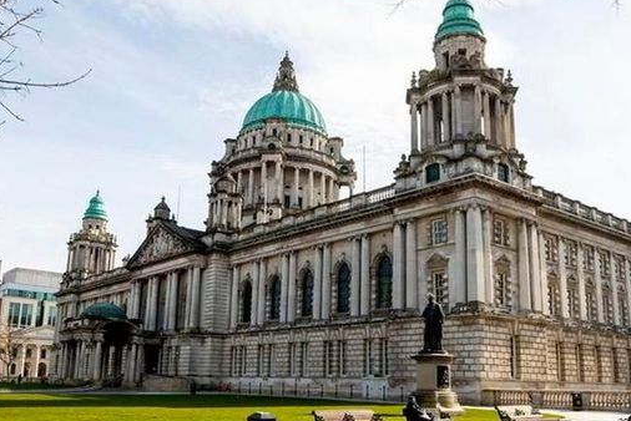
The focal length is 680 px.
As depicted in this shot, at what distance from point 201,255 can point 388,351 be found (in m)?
25.6

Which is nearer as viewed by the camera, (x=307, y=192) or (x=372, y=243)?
(x=372, y=243)

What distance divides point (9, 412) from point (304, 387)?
93.7ft

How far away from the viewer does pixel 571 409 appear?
38688 millimetres

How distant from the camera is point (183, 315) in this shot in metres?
67.6

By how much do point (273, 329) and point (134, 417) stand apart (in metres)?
32.9

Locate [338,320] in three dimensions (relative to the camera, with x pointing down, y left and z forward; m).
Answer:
(8.56, -1.80, 52.26)

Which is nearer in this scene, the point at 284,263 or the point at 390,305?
the point at 390,305

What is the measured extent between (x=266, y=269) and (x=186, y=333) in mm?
10149

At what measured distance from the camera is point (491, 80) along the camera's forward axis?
49508mm

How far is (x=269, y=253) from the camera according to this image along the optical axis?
200 ft

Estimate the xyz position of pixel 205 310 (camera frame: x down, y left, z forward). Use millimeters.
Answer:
(9653, 10555, 64792)

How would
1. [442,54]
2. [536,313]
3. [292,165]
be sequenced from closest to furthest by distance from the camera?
[536,313], [442,54], [292,165]

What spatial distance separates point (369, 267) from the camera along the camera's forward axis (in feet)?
169

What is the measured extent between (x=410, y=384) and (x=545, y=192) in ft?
57.8

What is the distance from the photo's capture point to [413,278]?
45.6 meters

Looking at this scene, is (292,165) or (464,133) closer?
(464,133)

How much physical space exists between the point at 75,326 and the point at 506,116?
4781cm

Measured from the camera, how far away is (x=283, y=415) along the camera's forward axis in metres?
28.9

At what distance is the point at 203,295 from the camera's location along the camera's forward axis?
2583 inches

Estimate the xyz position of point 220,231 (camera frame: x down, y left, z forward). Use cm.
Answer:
(208, 943, 6734)

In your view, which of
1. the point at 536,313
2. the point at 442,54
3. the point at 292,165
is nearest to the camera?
the point at 536,313

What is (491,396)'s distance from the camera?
124 ft
